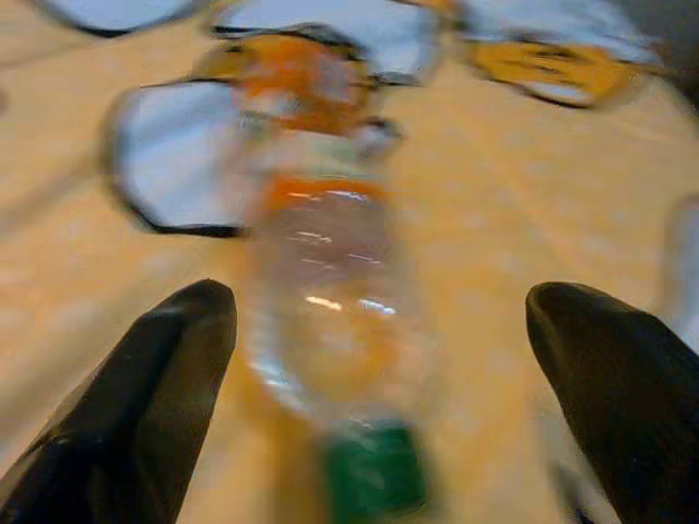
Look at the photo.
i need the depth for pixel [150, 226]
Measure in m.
Roughly 0.180 m
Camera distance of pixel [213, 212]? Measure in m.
Roughly 0.187 m
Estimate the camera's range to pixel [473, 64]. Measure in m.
Roughly 0.342 m
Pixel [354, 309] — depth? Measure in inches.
Roughly 5.7 in
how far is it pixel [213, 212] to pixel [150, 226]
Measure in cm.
Roughly 2.5 cm
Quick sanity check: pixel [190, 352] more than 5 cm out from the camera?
Yep
